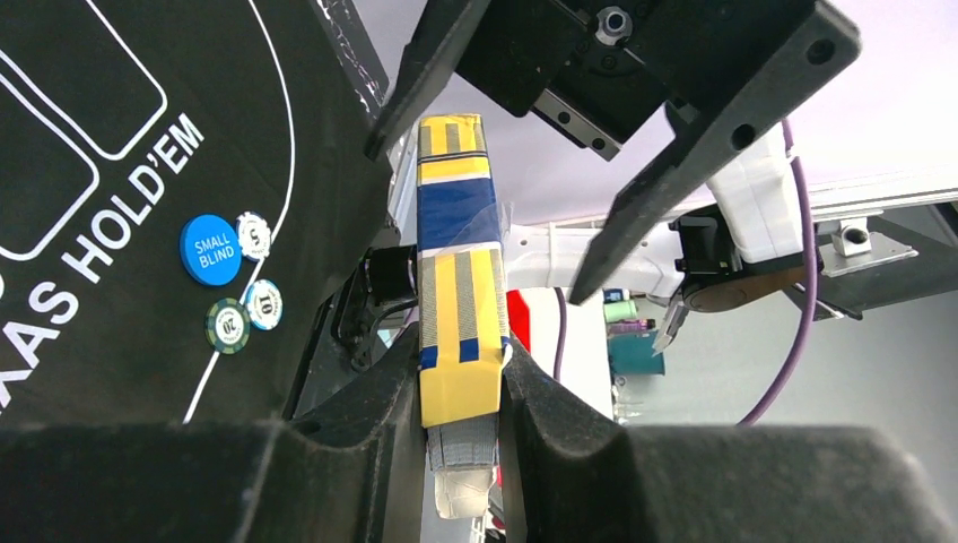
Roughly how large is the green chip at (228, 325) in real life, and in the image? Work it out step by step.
Actual size ≈ 4.0 cm
Endpoints: (228, 298), (228, 353)
Size in the image = 353 − 298 = 55 px
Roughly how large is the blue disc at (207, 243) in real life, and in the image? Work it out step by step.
Actual size ≈ 4.9 cm
Endpoints: (200, 216), (219, 285)
Size in the image = √((219 − 200)² + (285 − 216)²) = 72 px
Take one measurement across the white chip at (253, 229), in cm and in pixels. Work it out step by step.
Actual size ≈ 3.9 cm
Endpoints: (253, 213), (253, 260)
Size in the image = 260 − 213 = 47 px
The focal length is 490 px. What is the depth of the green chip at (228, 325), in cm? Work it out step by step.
Distance from the camera = focal length × actual size / size in the image = 490 × 4.0 / 55 = 35.6 cm
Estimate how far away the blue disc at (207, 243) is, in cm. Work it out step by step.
Distance from the camera = focal length × actual size / size in the image = 490 × 4.9 / 72 = 33.3 cm
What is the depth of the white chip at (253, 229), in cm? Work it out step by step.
Distance from the camera = focal length × actual size / size in the image = 490 × 3.9 / 47 = 40.7 cm
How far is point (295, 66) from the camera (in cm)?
47.3
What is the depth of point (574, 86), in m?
0.222
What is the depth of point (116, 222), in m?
0.282
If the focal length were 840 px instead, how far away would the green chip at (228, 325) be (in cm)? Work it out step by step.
Distance from the camera = focal length × actual size / size in the image = 840 × 4.0 / 55 = 61.1 cm
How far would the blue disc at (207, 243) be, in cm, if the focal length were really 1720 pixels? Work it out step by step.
Distance from the camera = focal length × actual size / size in the image = 1720 × 4.9 / 72 = 117.1 cm
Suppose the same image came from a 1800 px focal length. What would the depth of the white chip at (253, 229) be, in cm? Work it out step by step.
Distance from the camera = focal length × actual size / size in the image = 1800 × 3.9 / 47 = 149.4 cm
